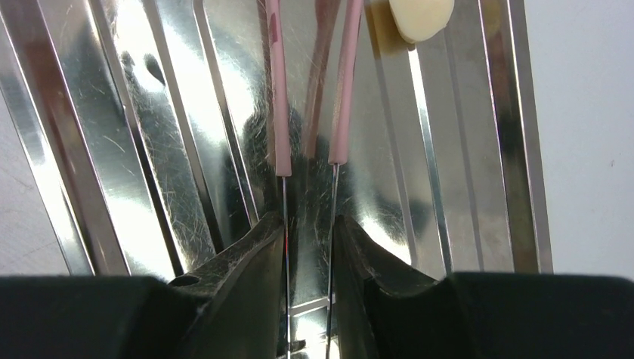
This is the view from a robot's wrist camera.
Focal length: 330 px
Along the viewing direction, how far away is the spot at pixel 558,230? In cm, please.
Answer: 21.8 centimetres
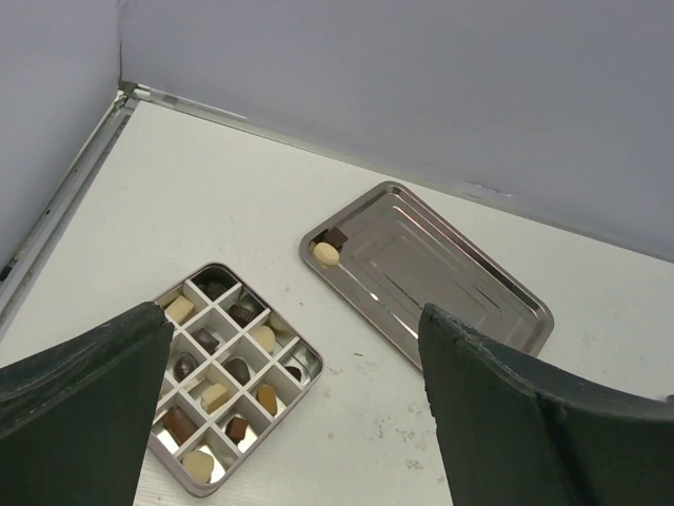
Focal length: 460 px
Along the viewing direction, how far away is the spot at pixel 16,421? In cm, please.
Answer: 6.7 centimetres
